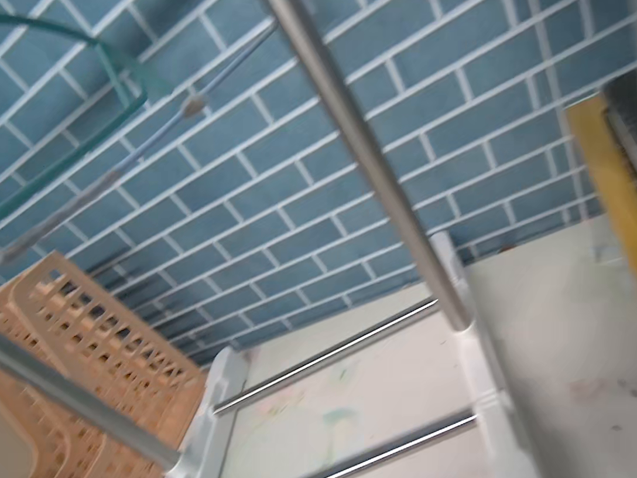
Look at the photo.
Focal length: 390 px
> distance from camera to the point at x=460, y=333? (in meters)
0.354 m.
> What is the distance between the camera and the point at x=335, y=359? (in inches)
20.9 in.
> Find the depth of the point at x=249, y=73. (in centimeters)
49.5 cm.
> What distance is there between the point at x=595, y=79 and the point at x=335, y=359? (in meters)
0.434 m.
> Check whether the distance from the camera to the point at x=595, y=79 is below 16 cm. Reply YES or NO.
NO.
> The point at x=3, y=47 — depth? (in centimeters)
55.1 cm.
